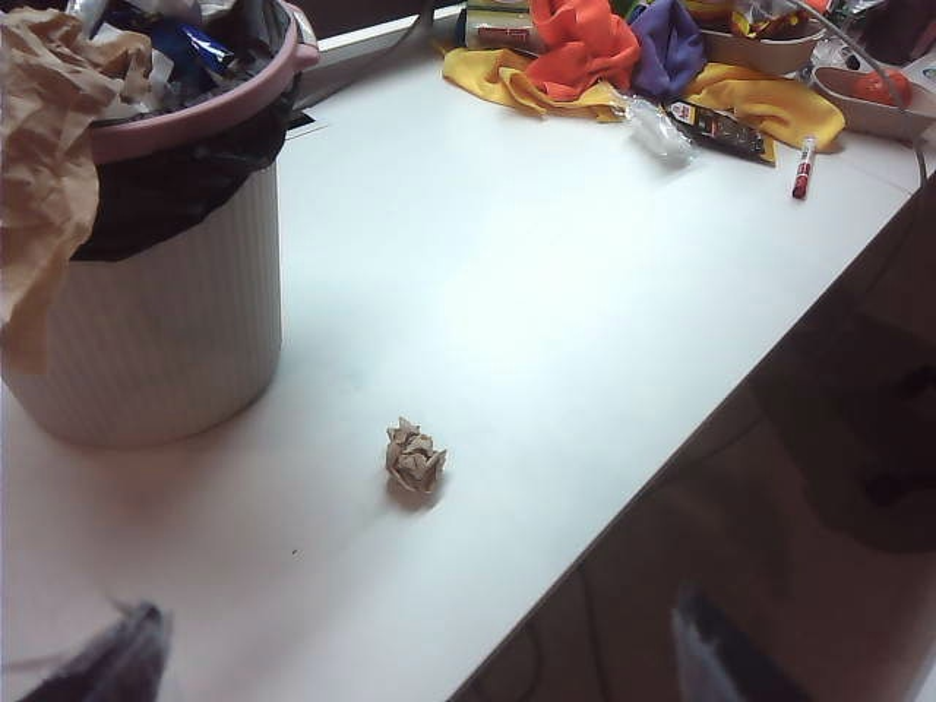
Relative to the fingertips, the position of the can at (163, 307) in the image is higher.
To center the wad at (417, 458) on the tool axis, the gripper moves 3.8 centimetres left and 21.3 centimetres down.
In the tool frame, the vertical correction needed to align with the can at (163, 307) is 8.2 centimetres down.
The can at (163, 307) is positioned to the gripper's left.
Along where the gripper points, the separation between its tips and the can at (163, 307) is 27.7 centimetres.
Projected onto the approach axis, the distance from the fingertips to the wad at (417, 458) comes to 30.9 centimetres.
